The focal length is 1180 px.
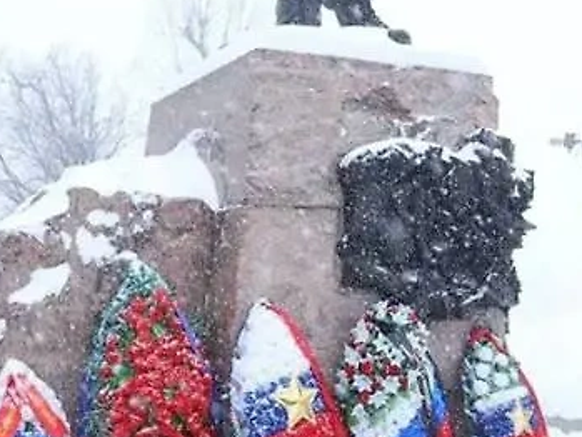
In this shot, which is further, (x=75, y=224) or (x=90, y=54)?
(x=90, y=54)

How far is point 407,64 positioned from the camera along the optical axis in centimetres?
654

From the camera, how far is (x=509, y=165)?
6652mm

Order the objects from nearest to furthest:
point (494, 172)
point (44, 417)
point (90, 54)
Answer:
point (44, 417), point (494, 172), point (90, 54)

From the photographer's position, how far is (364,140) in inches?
251

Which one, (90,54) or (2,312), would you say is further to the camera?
(90,54)

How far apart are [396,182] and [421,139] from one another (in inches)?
14.6

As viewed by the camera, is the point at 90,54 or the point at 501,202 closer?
the point at 501,202

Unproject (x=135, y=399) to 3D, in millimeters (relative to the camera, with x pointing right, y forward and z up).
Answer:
(-726, 5575, -841)

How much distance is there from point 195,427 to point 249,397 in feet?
0.96

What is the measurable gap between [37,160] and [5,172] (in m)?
0.82

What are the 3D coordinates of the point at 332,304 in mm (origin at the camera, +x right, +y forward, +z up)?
(214, 6158, -439)

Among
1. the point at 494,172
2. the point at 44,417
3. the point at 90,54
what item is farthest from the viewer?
the point at 90,54

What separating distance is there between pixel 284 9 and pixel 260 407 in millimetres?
2670

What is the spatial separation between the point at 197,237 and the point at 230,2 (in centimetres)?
2276

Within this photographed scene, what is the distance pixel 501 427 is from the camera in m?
6.19

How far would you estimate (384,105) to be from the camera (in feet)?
21.2

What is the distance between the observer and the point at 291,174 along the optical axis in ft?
20.2

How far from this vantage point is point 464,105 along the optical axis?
22.0 feet

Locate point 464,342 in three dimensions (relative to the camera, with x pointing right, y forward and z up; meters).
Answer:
(0.94, 6.51, -0.67)

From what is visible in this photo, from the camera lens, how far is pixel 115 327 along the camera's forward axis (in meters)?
5.70

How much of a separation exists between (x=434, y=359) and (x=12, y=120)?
77.5ft

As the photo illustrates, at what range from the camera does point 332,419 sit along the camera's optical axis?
576 centimetres
